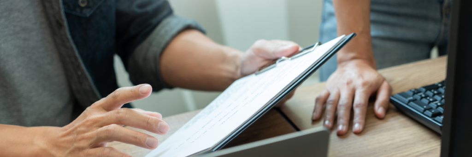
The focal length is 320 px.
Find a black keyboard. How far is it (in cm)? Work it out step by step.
Pixel: (423, 104)
Opposite edges: (390, 96), (444, 110)
Span in pixels = √((444 - 390)² + (110 - 96)²) = 56 px
True span ≈ 9.6 cm
Distance = focal length · true span / span in pixels = 320 · 9.6 / 56 = 54.9 cm
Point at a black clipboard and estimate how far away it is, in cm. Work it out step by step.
Pixel: (289, 89)
Opposite edges: (208, 151), (355, 34)
Span in pixels = √((355 - 208)² + (151 - 34)²) = 188 px
True span ≈ 24.9 cm
Distance = focal length · true span / span in pixels = 320 · 24.9 / 188 = 42.4 cm
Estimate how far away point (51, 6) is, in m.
0.79
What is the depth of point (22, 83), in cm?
77.9
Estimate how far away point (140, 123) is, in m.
0.47
